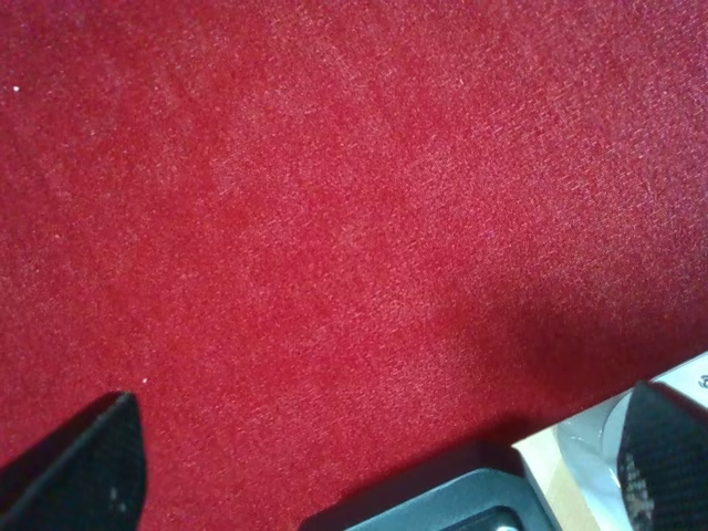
Looking through the camera, the point at (x=660, y=425) is about 106 mm away.
Measured from the camera, the point at (x=278, y=28) is 276 mm away.
Looking through the camera, the point at (x=636, y=129) is about 263 mm away.
